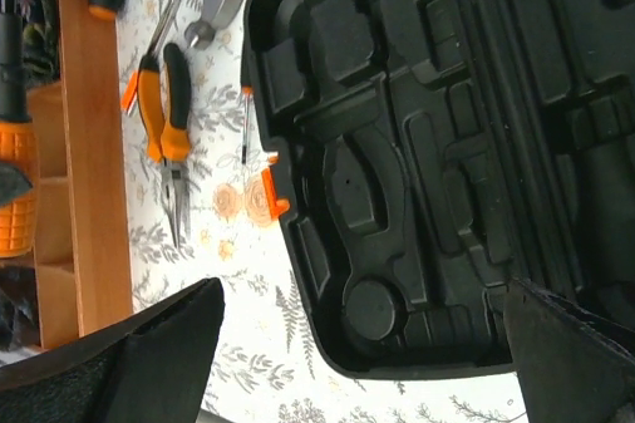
Q1. With the black tool case at column 495, row 103 fixed, is moving the gripper to the right what it would take to align them? (Y/N)
A1. Y

Q2. Would the gripper fingertips undershoot the black tool case at column 495, row 103 given a forward move of 0.17 m? (Y/N)
A2. N

